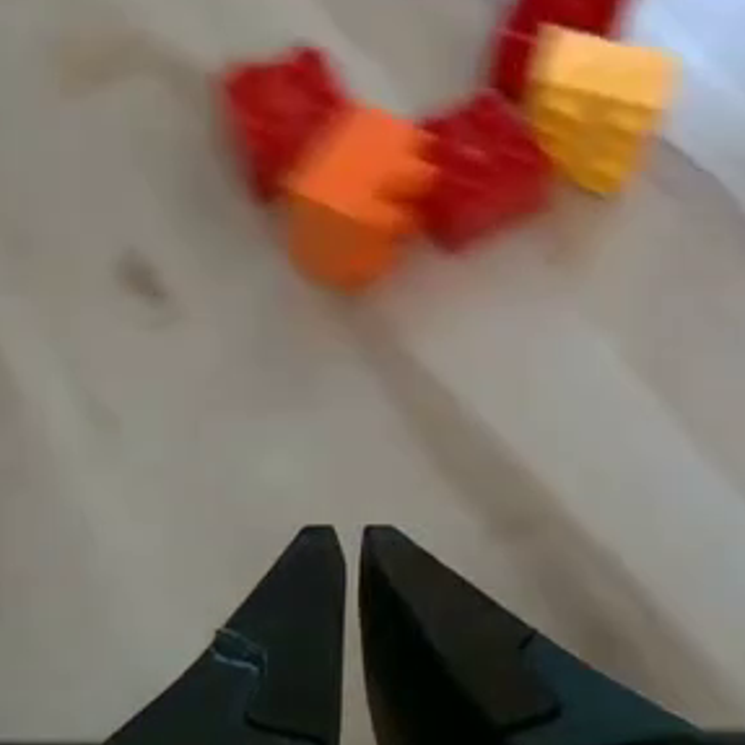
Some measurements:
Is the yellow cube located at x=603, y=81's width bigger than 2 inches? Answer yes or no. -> No.
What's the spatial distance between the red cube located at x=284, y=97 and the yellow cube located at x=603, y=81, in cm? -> 8.0 centimeters.
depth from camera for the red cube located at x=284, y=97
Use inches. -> 8.7 inches.
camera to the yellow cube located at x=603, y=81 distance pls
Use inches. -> 8.1 inches.
